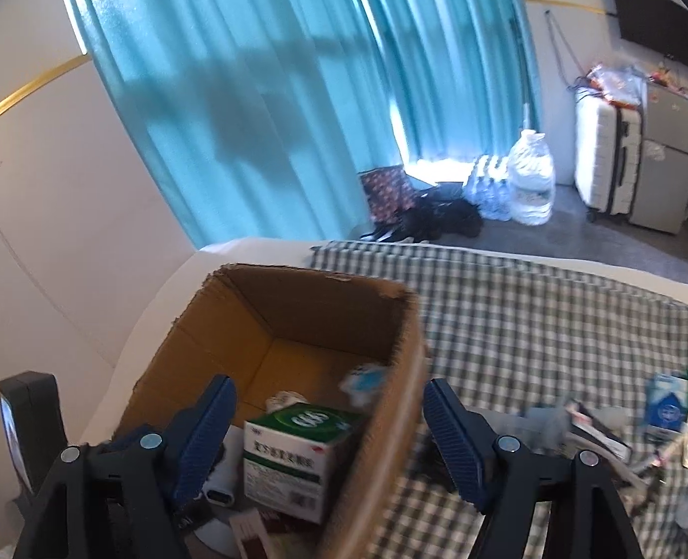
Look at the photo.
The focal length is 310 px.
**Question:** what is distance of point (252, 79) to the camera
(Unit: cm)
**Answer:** 74.2

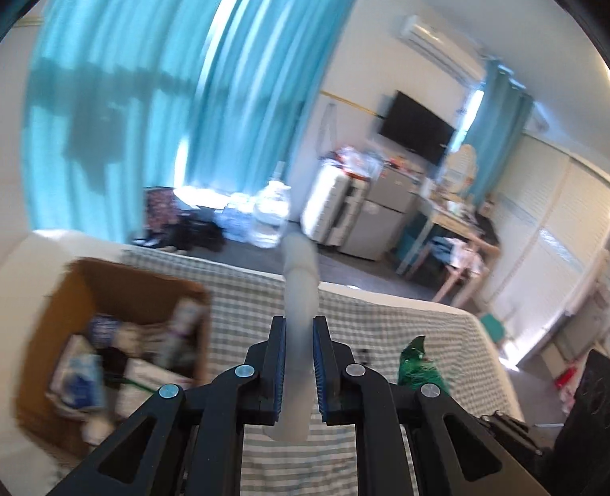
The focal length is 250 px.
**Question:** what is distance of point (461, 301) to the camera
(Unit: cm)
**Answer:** 177.0

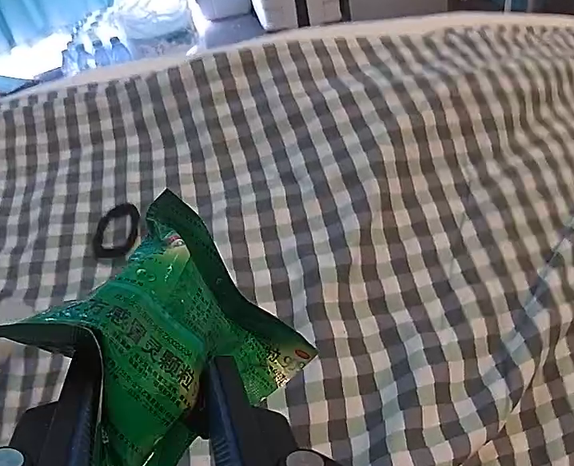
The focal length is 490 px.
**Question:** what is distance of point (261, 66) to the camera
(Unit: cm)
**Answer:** 34.6

